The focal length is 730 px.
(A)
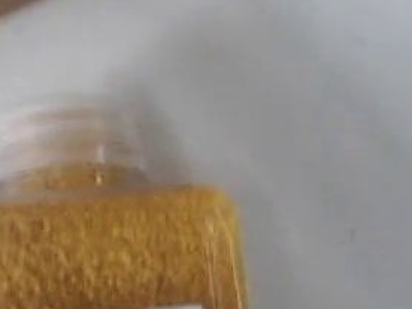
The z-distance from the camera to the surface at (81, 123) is eighteen centimetres.
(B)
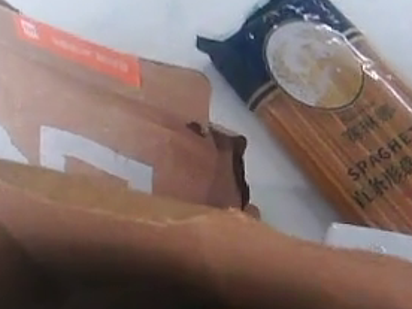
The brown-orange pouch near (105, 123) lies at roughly thirty-four centimetres from the camera.
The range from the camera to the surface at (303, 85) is forty-six centimetres.
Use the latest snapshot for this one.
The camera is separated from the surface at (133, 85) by thirty-one centimetres.
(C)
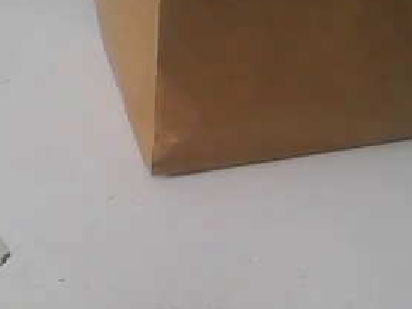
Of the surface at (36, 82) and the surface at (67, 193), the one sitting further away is the surface at (36, 82).
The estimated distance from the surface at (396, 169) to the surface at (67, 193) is sixteen centimetres.
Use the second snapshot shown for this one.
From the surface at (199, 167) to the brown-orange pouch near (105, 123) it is five centimetres.
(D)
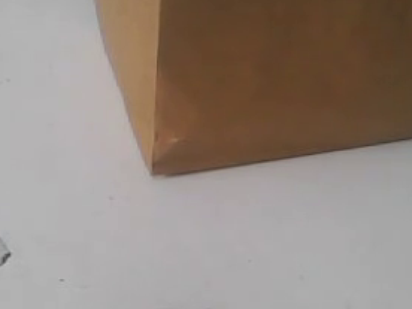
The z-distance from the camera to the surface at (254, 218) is thirty-three centimetres.
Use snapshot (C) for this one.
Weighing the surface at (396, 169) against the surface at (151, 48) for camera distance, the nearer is the surface at (151, 48).
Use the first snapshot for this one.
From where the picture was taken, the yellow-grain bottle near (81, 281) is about seventeen centimetres away.
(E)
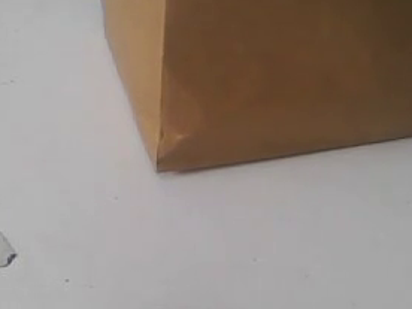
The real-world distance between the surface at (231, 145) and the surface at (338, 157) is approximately six centimetres.
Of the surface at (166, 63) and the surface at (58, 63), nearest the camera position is the surface at (166, 63).
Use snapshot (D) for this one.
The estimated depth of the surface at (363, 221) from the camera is thirty-four centimetres.
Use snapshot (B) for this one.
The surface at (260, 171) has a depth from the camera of forty-six centimetres.
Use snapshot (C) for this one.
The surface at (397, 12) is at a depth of thirty-two centimetres.
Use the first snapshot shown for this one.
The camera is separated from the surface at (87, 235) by seventeen centimetres.
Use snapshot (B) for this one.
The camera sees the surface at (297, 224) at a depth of forty-five centimetres.
